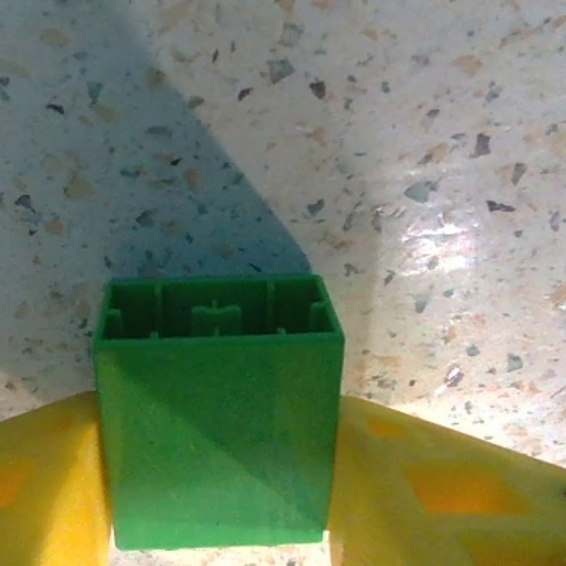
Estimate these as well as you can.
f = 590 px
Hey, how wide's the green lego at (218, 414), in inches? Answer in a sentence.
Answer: The span of the green lego at (218, 414) from edge to edge is 1.2 inches.
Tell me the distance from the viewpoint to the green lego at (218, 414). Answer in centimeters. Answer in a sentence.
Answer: The camera is separated from the green lego at (218, 414) by 7.8 centimeters.
